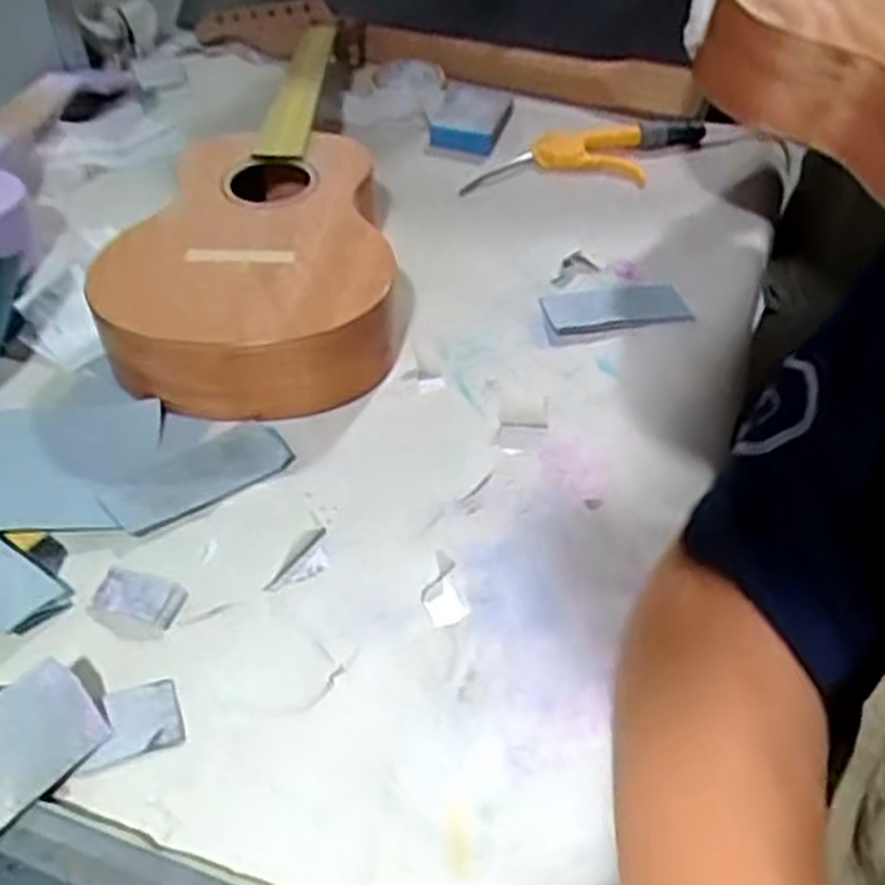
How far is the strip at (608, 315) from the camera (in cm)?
75.6
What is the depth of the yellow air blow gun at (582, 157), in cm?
93.2
